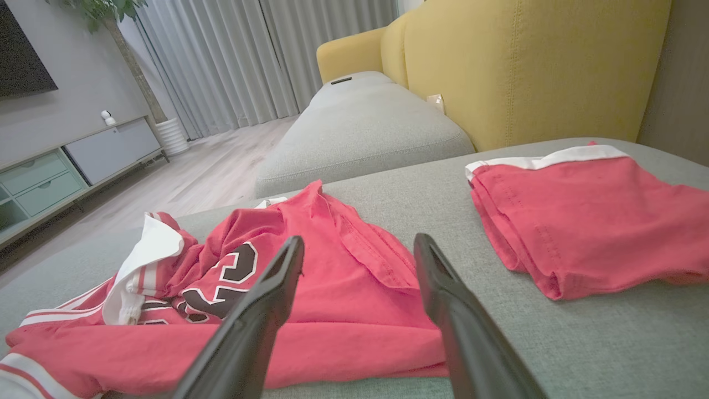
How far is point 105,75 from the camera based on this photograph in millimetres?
2573

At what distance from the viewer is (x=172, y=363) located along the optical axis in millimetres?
181

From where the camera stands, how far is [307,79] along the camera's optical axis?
338.8cm

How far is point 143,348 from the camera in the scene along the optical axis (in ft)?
0.623

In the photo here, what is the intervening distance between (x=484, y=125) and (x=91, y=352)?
27.88 inches

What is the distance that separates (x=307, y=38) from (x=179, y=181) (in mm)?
2271

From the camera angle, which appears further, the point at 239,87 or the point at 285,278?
the point at 239,87

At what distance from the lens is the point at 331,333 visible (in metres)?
0.175

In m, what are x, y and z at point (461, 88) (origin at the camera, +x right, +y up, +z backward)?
(0.275, 0.346, -0.703)

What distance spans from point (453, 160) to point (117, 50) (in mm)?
3922

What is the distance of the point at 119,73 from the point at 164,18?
89.8 cm

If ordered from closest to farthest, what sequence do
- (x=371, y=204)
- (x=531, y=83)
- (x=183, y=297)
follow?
(x=183, y=297) < (x=371, y=204) < (x=531, y=83)

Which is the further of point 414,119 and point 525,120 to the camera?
point 414,119

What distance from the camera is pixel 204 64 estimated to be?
10.775 ft

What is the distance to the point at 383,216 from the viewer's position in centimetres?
30.4

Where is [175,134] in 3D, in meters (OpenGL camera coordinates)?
(-1.992, 0.965, -2.992)

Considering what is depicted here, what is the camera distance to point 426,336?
0.530ft

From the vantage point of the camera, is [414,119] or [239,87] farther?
[239,87]

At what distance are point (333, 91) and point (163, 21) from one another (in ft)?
9.937

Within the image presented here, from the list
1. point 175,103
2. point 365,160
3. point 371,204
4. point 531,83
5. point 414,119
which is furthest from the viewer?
point 175,103

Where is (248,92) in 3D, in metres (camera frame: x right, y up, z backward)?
(-1.358, 1.648, -3.462)

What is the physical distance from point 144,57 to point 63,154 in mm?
2101

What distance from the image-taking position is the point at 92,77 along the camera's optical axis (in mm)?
2431
